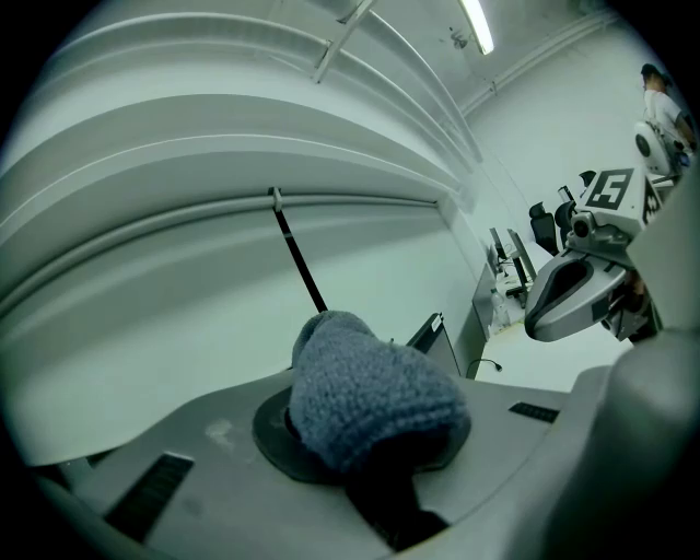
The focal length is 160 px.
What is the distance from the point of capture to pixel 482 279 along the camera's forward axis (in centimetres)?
88.2

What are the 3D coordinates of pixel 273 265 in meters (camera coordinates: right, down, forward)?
(-0.263, -0.044, 0.526)

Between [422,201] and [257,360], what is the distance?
1.713 meters

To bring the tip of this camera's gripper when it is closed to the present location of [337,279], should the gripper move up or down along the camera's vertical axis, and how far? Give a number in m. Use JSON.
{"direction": "up", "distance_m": 0.049}

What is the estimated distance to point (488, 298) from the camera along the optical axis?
2.709 ft

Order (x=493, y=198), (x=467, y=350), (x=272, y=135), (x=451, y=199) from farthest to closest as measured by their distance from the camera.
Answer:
(x=493, y=198)
(x=451, y=199)
(x=467, y=350)
(x=272, y=135)

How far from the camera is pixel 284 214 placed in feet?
2.017

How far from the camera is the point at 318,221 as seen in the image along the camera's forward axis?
2.288ft

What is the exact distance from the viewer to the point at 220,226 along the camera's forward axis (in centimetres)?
45.8

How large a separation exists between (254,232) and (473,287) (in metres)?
1.887

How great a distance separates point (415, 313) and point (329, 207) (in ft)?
2.275

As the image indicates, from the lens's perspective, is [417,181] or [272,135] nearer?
[272,135]

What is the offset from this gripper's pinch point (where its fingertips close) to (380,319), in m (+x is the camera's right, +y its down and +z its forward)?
(0.111, 0.124, 0.574)

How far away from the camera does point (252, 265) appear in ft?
1.591

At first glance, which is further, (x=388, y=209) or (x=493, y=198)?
(x=493, y=198)

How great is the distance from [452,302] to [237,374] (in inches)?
50.94

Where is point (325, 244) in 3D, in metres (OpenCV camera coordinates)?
(-0.111, -0.141, 0.673)

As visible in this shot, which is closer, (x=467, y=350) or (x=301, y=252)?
(x=301, y=252)

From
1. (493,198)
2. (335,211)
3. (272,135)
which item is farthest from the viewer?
(493,198)

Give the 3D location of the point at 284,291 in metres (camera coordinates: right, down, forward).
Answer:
(-0.220, 0.043, 0.518)

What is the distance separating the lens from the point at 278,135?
0.507 metres

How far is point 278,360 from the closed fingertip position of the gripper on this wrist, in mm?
434

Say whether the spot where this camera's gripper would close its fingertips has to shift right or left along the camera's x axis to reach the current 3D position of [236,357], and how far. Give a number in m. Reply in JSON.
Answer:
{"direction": "left", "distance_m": 0.321}

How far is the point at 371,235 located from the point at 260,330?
679 millimetres

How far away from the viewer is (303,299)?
54.5 centimetres

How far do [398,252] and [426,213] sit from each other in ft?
2.598

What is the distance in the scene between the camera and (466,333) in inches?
42.87
